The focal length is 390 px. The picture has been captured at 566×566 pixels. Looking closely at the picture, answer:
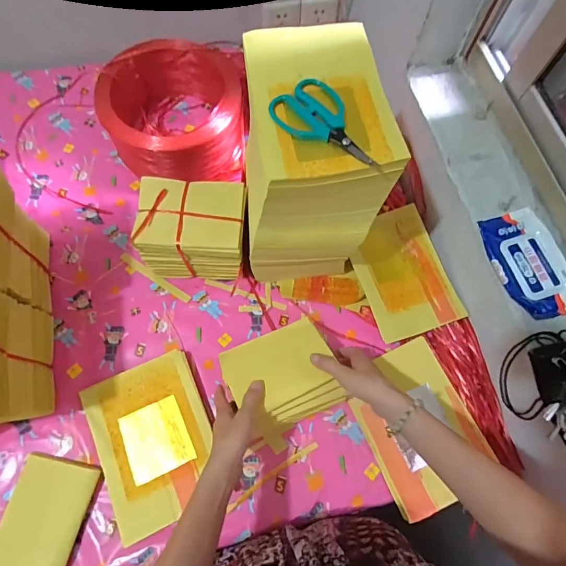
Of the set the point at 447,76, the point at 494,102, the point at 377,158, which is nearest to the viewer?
the point at 377,158

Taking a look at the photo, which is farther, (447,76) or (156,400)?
(447,76)

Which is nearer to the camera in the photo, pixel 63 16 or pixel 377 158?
pixel 377 158

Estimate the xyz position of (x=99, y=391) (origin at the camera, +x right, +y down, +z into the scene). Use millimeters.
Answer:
(-286, 169, 608)

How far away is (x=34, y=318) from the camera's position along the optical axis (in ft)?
2.01

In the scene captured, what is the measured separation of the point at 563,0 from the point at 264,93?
1.448 feet

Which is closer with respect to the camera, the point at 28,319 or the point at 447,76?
the point at 28,319

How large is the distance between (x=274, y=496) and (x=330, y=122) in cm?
52.8

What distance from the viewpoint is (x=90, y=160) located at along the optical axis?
78.4 centimetres

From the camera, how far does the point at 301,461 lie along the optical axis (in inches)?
23.62

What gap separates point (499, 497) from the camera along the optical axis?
1.257ft

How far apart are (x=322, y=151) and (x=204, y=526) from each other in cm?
42.7

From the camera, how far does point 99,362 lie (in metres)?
0.65

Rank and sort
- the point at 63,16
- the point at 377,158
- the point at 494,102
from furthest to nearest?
the point at 63,16 → the point at 494,102 → the point at 377,158

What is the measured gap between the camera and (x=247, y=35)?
515 millimetres

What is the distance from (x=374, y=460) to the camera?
1.971 feet

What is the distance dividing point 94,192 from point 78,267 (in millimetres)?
161

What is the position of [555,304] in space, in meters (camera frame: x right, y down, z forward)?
(0.387, 0.031, 0.553)

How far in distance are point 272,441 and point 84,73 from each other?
86.5cm

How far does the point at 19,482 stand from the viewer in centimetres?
57.2

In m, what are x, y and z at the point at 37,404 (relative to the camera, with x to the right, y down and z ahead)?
(-0.362, 0.179, 0.577)

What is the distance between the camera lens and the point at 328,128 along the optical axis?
465mm

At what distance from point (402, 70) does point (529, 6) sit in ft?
0.71
